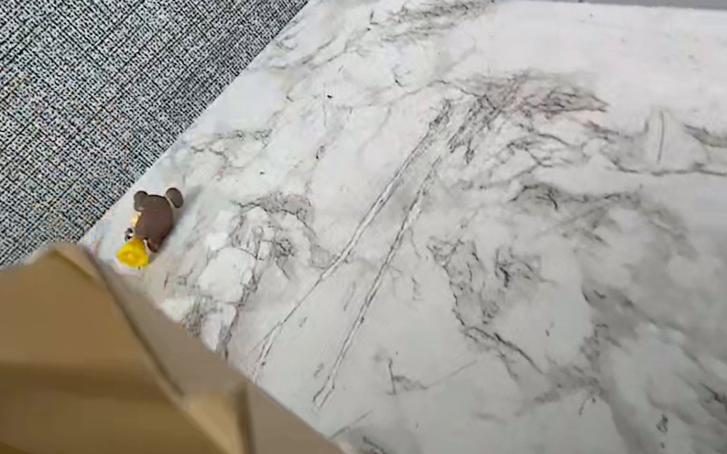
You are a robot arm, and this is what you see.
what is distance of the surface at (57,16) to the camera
Maybe 0.609m.
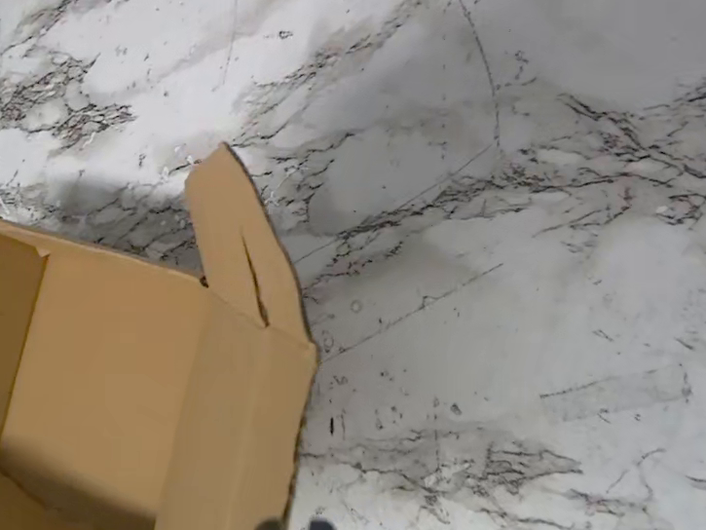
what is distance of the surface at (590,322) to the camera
Maybe 0.302m.
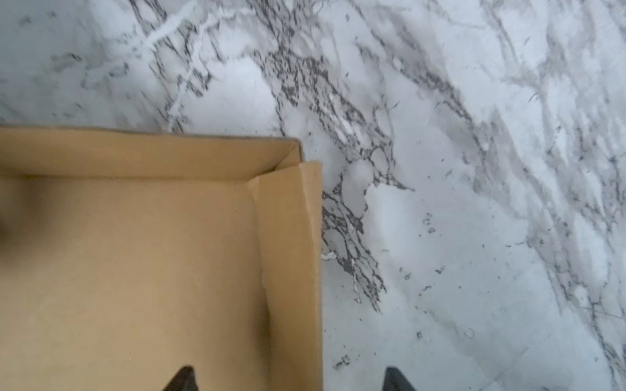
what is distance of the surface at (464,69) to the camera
Maybe 0.189m.
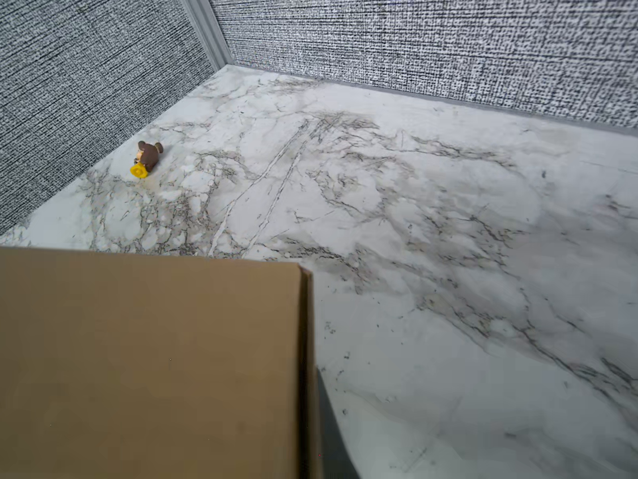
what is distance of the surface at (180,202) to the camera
Maybe 0.340m.
